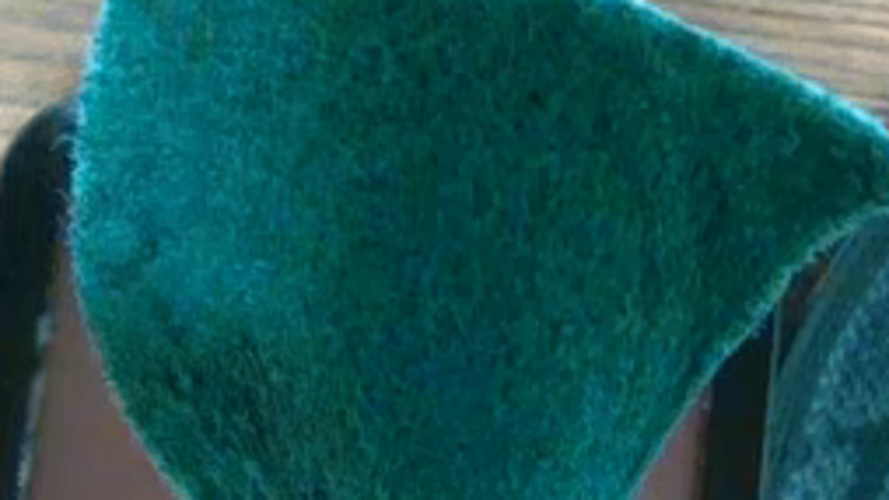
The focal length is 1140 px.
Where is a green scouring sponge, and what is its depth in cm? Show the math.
Pixel: (456, 197)
Edges: (103, 17), (653, 450)
Size in pixels = √((653 − 103)² + (450 − 17)²) = 700 px
True size ≈ 5.7 cm
Distance = focal length × true size / size in pixels = 1140 × 5.7 / 700 = 9.3 cm
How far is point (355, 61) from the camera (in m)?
0.09
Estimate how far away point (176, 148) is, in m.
0.09
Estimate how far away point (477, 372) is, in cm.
8.7
